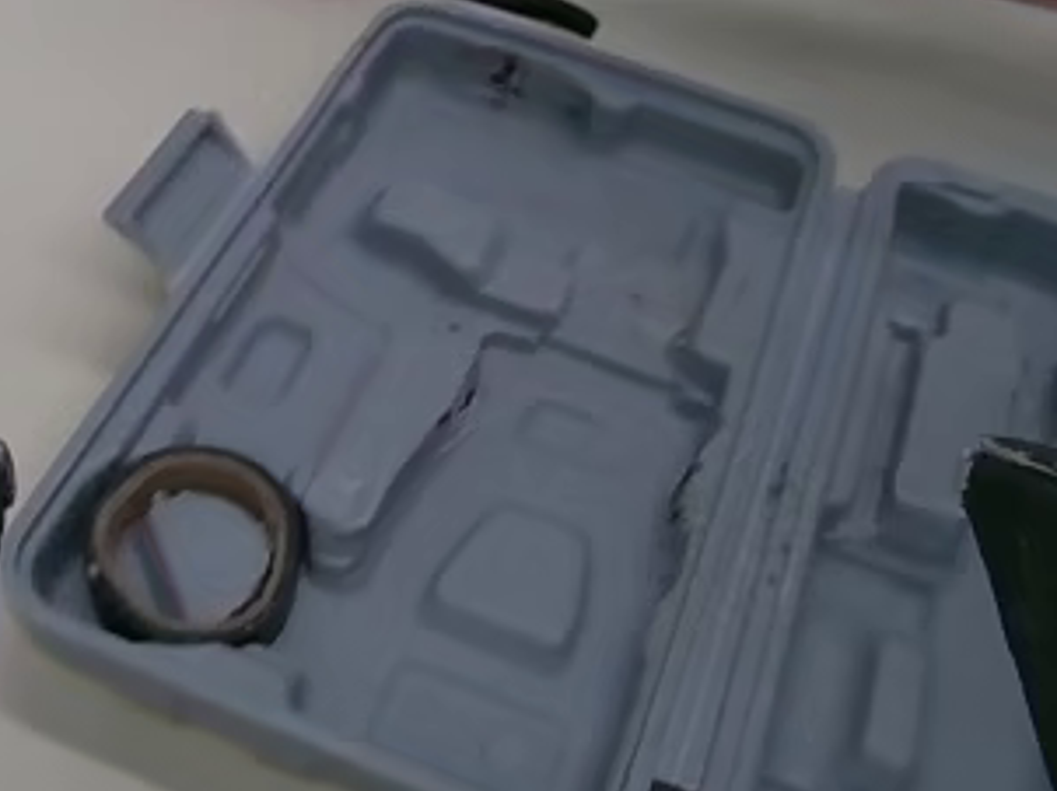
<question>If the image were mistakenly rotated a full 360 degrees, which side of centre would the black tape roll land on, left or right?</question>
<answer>Left.</answer>
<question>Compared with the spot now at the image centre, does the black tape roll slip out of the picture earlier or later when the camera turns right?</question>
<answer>Earlier.</answer>
